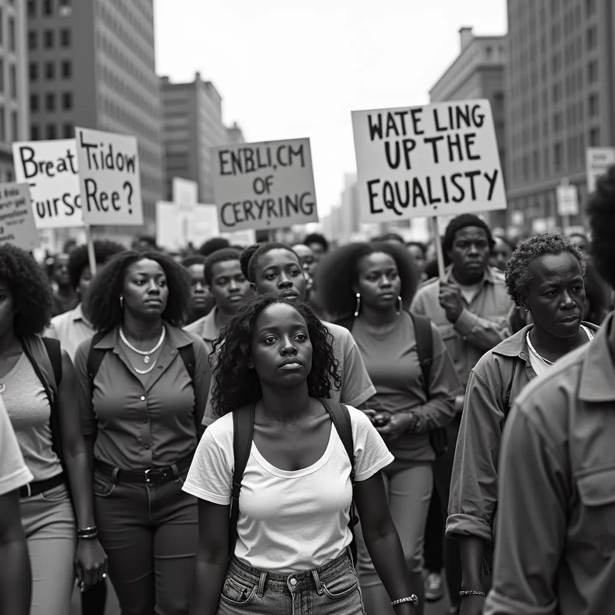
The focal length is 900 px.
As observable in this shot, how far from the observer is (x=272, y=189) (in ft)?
25.9

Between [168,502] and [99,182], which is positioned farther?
[99,182]

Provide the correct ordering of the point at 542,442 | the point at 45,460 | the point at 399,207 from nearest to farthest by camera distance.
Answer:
the point at 542,442 → the point at 45,460 → the point at 399,207

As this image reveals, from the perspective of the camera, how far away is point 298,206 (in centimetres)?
778

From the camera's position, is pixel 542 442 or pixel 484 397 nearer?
pixel 542 442

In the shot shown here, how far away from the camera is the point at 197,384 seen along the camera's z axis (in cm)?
468

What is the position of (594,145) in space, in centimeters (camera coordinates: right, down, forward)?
(2059, -1164, 6431)

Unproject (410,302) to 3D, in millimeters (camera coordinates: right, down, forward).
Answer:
(697, -30, 6070)

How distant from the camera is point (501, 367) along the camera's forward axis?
3.44m

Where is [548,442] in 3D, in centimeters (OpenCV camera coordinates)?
(55, 31, 204)

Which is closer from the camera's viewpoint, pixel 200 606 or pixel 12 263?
pixel 200 606

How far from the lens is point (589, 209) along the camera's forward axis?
6.99 ft

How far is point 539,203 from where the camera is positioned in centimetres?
7769

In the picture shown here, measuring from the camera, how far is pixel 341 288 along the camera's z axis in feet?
18.1

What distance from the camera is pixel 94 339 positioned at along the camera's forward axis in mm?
4809

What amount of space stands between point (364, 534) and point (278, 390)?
0.65 metres

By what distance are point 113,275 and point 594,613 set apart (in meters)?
3.50

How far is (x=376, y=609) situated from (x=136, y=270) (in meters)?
2.19

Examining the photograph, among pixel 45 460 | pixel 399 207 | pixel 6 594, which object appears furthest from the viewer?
pixel 399 207

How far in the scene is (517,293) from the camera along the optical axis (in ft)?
12.3

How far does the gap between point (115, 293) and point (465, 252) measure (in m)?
2.44

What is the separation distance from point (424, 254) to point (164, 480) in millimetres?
8196

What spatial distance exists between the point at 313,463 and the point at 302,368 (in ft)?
1.17
